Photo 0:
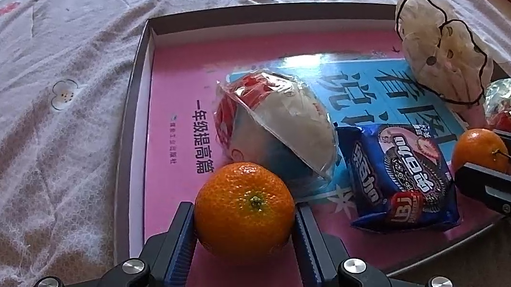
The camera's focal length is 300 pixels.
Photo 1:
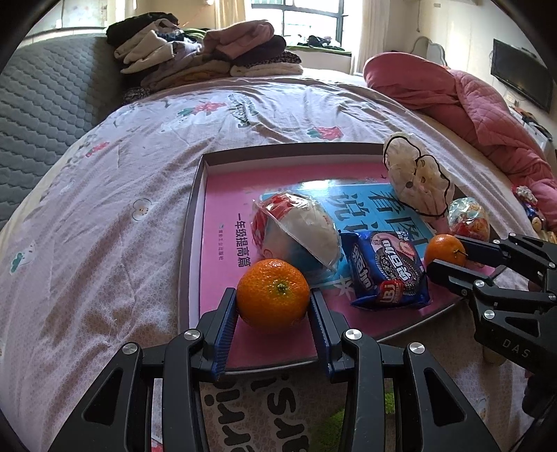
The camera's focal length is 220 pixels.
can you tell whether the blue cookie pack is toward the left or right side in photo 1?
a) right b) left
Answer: a)
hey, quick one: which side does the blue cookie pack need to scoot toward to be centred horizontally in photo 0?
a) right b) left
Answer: b)
